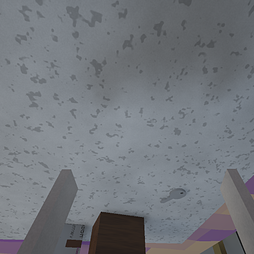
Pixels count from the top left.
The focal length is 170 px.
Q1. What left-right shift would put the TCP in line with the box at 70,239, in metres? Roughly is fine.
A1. Should be 0.11 metres to the left.

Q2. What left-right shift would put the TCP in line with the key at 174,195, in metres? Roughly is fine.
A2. Should be 0.04 metres to the right.

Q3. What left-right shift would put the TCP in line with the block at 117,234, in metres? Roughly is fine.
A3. Should be 0.04 metres to the left.

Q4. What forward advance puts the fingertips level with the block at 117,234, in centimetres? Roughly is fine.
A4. 6 centimetres along the approach axis.

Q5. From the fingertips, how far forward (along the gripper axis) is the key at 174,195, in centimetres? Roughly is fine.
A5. I'd say 8 centimetres.

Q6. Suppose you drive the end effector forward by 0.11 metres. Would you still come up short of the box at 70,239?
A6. no

